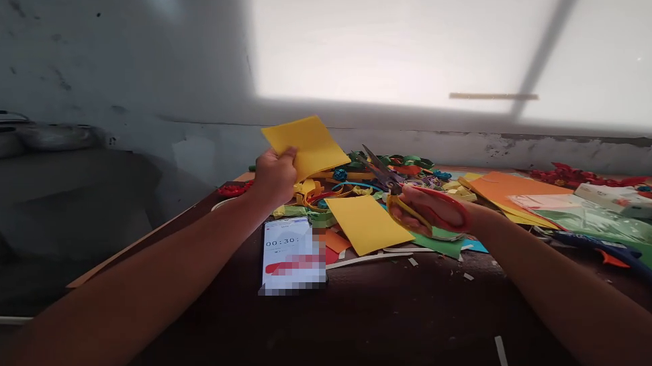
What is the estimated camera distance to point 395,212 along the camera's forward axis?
0.308 meters

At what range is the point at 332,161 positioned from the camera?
337 millimetres

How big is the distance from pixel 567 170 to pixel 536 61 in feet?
1.537

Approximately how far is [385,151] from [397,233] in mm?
558

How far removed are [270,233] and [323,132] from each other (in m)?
0.234

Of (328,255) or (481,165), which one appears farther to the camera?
(481,165)

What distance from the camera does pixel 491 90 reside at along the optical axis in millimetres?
569

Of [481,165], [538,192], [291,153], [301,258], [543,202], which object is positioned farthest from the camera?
[481,165]

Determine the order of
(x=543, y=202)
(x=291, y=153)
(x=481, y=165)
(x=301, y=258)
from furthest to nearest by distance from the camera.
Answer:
(x=481, y=165) > (x=543, y=202) > (x=291, y=153) > (x=301, y=258)

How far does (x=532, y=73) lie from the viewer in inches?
20.43

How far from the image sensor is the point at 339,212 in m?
0.379

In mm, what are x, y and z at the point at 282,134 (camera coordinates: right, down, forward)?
(-73, -108, 361)

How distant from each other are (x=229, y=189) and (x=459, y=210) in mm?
427

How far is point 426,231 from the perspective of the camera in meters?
0.284

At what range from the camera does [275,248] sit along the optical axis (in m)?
0.329

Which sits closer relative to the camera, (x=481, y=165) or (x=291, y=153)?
(x=291, y=153)

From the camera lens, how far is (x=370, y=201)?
40.5 cm

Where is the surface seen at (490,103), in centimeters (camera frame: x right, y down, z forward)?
(55.5, -35.2, 59.8)

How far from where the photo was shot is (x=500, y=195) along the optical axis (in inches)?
18.05

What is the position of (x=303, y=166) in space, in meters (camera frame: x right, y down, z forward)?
(-0.035, -0.035, 0.345)

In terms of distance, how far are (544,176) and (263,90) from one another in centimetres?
100.2

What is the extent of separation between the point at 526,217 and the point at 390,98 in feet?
1.863
